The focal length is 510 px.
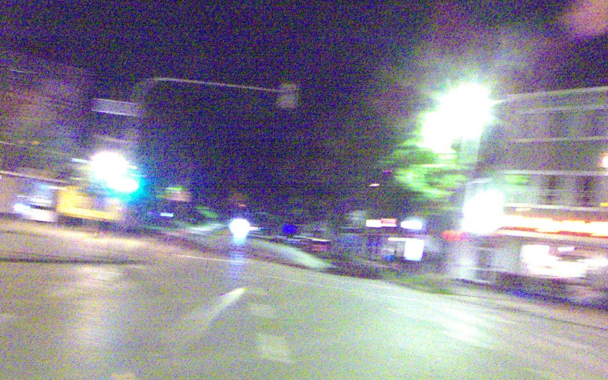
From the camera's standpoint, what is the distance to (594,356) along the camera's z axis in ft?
36.3

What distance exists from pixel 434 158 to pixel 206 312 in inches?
722

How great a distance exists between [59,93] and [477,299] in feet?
96.9

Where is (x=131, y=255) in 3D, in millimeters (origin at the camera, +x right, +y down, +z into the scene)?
(-6232, 2305, 18225)

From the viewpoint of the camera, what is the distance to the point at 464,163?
2610 cm

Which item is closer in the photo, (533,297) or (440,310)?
(440,310)

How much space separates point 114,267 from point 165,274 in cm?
137

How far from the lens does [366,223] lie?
53.5m

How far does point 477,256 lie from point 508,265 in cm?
441

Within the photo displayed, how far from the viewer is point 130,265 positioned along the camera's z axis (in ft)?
50.9

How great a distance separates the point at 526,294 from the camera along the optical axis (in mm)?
25293

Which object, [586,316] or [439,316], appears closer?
[439,316]

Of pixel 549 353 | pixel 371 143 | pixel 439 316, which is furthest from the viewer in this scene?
pixel 371 143

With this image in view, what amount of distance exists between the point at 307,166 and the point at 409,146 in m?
17.3

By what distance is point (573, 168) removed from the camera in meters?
25.1

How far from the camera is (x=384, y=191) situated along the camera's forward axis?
25.6 m

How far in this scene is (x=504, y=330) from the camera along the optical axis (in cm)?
1319

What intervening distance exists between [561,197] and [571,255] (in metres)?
6.40

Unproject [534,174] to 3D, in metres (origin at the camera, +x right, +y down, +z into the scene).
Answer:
(11.75, -0.76, 26.25)

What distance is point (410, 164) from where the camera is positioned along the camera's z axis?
25.3 meters

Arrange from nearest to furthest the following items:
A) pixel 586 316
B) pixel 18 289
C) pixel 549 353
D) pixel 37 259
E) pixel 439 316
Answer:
pixel 18 289
pixel 549 353
pixel 37 259
pixel 439 316
pixel 586 316

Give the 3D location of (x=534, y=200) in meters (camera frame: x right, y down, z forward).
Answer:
(11.72, 0.53, 26.04)

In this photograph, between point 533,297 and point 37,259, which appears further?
point 533,297
